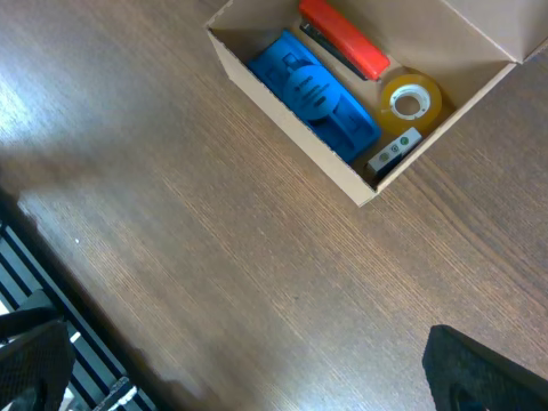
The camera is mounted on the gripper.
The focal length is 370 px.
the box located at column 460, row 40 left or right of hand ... right
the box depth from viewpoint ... 28.4 cm
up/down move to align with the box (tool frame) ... 6.8 cm up
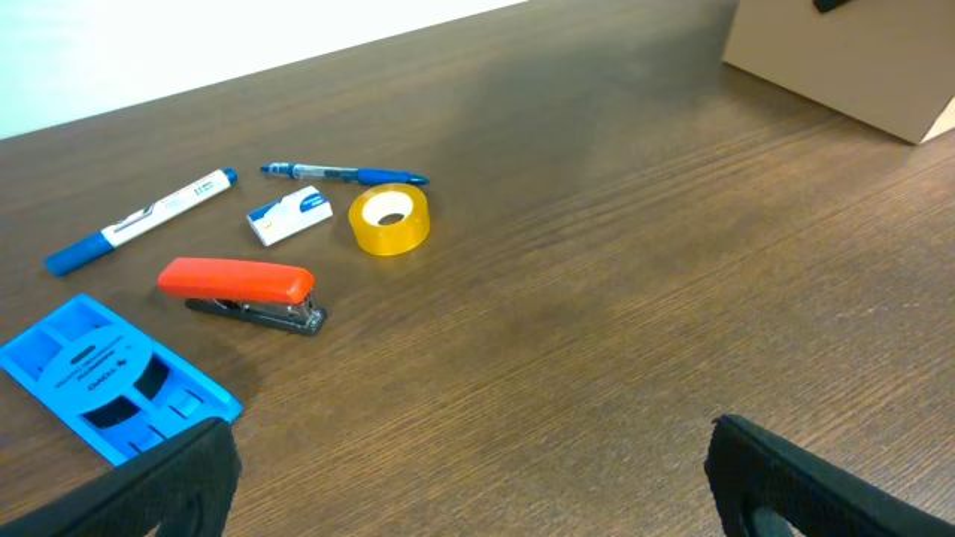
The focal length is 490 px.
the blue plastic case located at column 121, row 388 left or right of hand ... left
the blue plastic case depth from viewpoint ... 23.5 cm
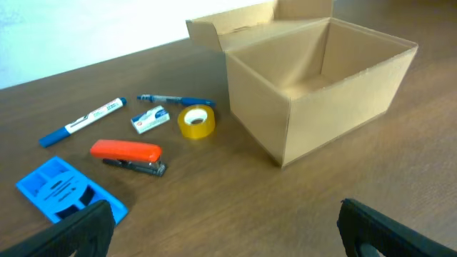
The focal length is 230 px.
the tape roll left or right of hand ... left
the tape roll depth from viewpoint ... 34.1 cm
